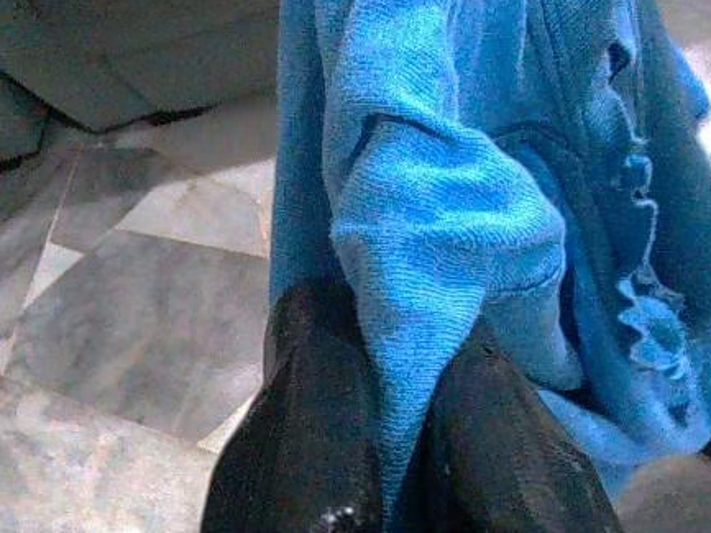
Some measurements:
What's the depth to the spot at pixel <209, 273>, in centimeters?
102 centimeters.
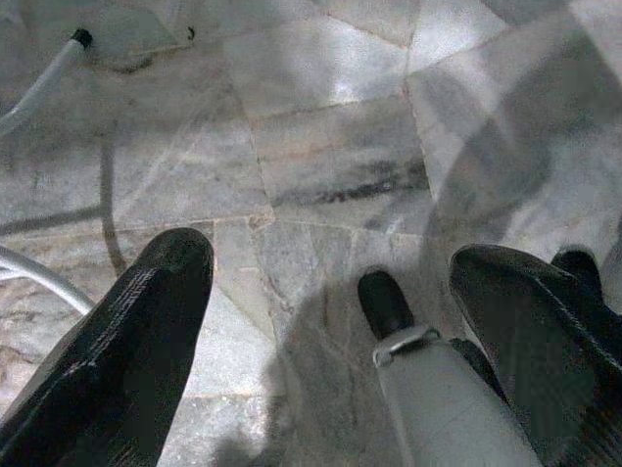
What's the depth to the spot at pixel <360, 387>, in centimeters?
66 centimeters.
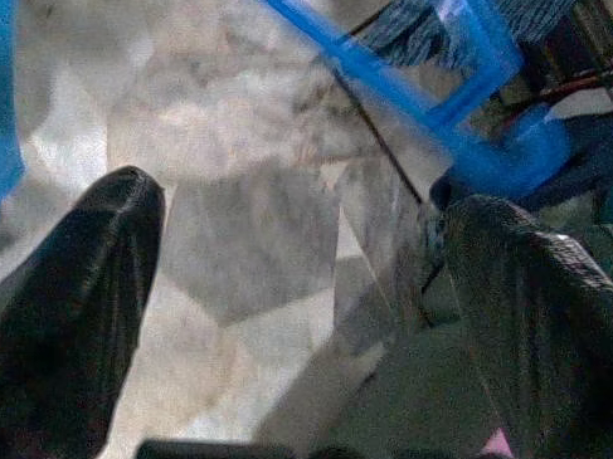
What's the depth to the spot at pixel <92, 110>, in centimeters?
92 centimeters.
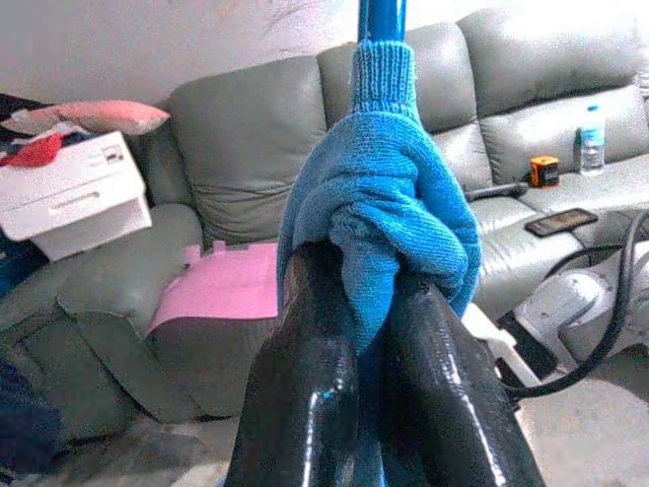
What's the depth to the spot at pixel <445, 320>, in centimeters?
7 centimeters.
